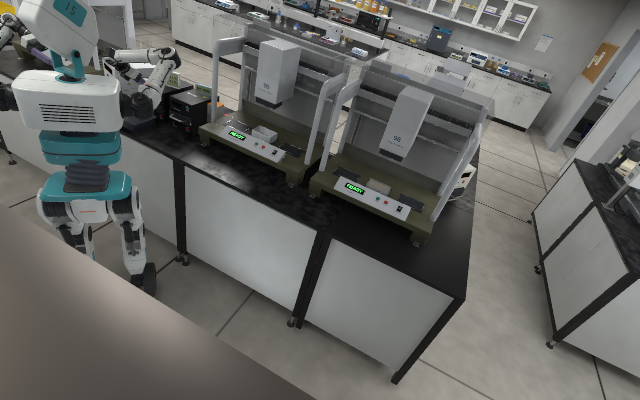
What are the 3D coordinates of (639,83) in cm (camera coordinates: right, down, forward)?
(400.6, -146.1, 410.5)

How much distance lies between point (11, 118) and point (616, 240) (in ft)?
14.061

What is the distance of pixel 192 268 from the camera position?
2.271m

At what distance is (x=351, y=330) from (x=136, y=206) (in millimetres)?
1325

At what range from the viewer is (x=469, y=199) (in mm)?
2168

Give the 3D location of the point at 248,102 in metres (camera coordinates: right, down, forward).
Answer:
(-0.467, -0.637, 2.139)

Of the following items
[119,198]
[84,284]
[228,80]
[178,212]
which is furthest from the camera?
[228,80]

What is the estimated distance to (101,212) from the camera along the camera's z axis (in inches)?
58.79

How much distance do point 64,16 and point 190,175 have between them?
0.858 meters

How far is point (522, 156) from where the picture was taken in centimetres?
547.7

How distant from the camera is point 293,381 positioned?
72.20 inches

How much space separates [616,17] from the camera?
574.3 cm

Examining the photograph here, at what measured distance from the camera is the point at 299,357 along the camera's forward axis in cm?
194.9

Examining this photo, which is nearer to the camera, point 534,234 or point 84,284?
point 84,284

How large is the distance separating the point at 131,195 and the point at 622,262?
113.16 inches

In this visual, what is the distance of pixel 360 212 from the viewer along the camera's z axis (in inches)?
70.17

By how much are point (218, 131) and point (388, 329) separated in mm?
1462

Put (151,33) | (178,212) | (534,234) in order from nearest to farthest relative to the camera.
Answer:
(178,212)
(534,234)
(151,33)

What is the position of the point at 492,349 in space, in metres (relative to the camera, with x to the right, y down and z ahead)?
(1.214, 1.052, 2.303)

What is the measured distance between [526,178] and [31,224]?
18.260 feet

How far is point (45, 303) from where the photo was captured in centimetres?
25.6

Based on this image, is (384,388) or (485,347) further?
(485,347)

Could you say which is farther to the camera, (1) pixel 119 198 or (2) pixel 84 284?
(1) pixel 119 198
